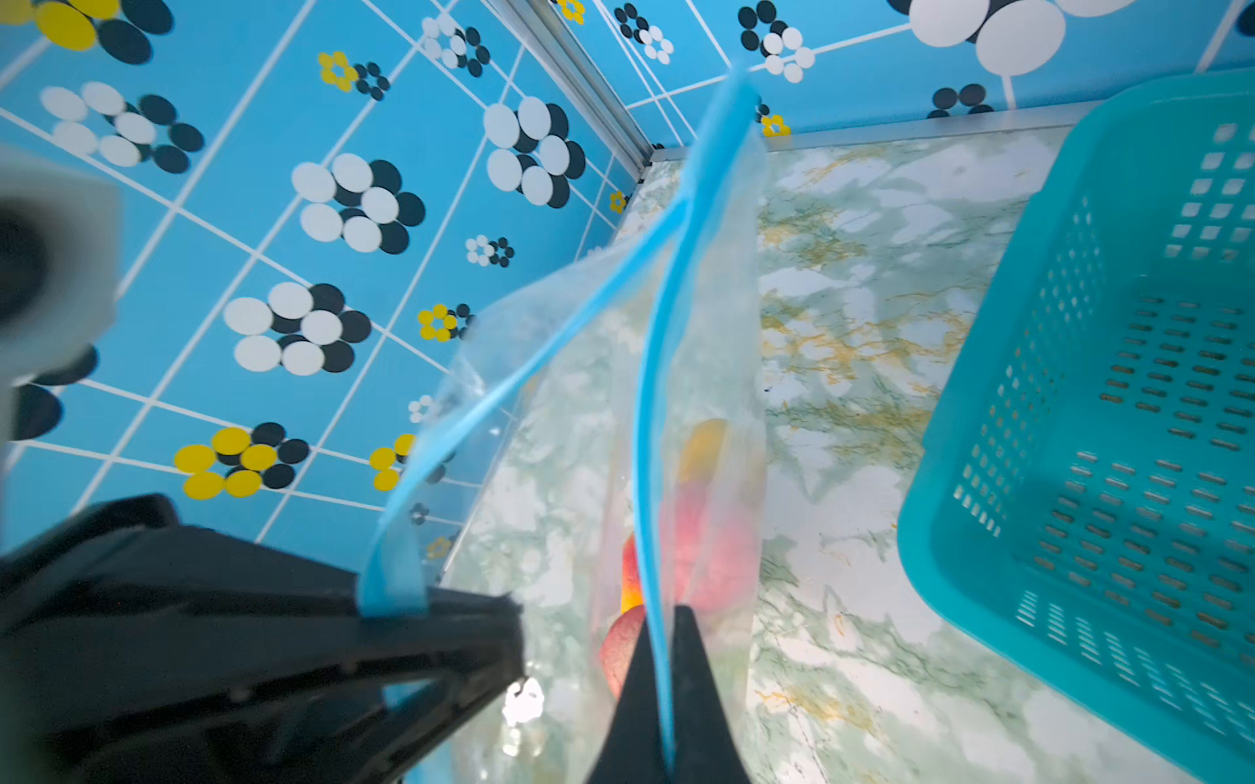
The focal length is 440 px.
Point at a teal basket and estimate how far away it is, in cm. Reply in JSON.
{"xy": [1078, 524], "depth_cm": 24.9}
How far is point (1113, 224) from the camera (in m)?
0.25
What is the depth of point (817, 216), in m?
0.43
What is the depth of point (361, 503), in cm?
54.1
